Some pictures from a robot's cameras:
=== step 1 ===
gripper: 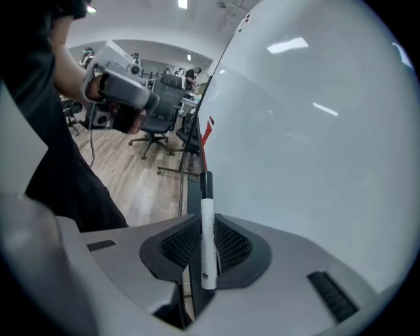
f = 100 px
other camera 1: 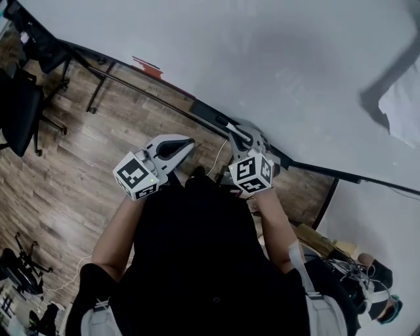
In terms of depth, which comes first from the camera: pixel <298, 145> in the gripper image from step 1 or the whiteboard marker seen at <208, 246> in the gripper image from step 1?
pixel <298, 145> in the gripper image from step 1
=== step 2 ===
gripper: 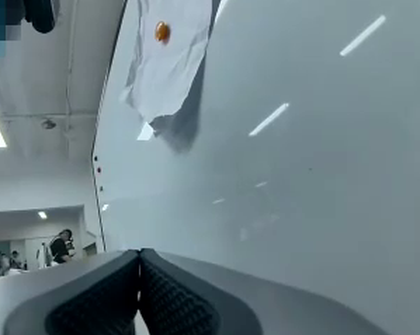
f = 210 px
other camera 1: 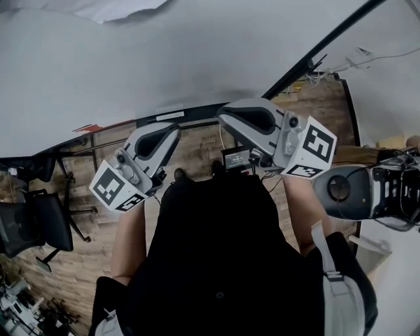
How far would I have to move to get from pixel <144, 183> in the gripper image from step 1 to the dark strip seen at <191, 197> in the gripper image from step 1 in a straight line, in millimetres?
1084
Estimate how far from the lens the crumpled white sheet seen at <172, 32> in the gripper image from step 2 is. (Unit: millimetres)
267
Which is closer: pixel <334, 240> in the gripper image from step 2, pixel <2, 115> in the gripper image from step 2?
pixel <334, 240> in the gripper image from step 2
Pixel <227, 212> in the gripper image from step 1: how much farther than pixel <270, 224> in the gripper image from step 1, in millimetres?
76
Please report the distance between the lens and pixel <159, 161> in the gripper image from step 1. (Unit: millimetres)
1356
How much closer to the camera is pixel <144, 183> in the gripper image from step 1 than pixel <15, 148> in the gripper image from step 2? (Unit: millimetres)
1296
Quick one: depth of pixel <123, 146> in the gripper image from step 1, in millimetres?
1254
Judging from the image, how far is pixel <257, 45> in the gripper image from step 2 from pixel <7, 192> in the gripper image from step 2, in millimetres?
4016
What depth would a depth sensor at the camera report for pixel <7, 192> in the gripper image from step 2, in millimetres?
2449
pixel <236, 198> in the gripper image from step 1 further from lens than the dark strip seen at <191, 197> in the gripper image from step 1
no
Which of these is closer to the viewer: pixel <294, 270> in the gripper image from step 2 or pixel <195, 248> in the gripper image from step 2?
pixel <294, 270> in the gripper image from step 2
